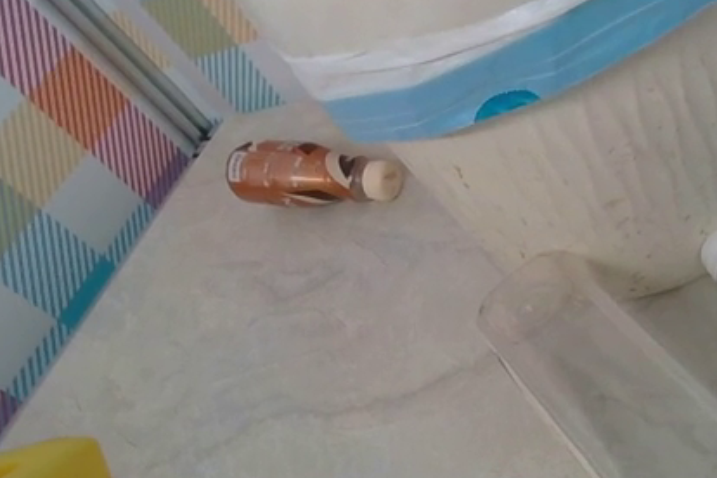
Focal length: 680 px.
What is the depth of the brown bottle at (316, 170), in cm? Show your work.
Actual span ~ 5.1 cm
Endpoints: (316, 144), (316, 205)
Span in the image = 205 - 144 = 61 px
Distance from the camera = focal length * actual span / span in the image = 680 * 5.1 / 61 = 56.9 cm
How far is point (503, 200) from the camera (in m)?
0.333
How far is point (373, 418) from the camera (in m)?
0.418
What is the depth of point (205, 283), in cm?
61.4
